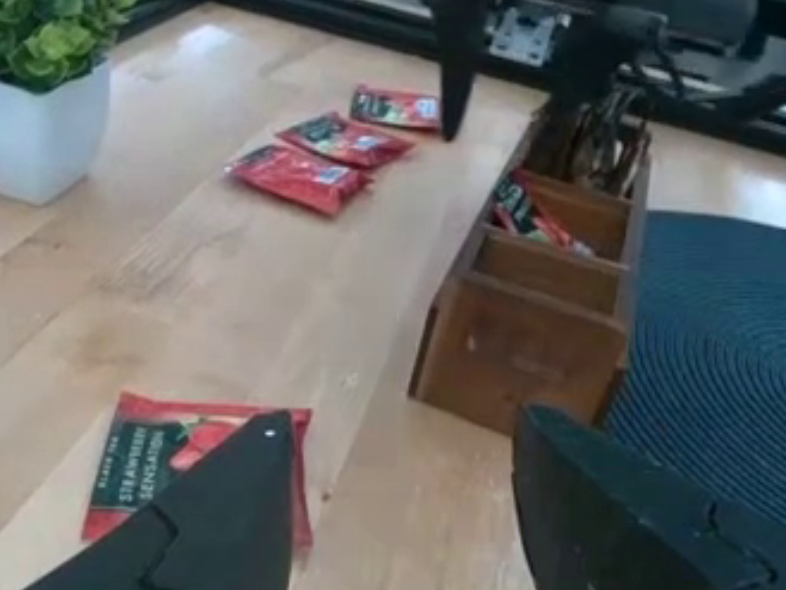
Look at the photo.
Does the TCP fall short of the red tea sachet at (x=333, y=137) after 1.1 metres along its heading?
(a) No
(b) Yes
a
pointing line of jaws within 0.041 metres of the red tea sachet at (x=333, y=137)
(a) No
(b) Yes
b
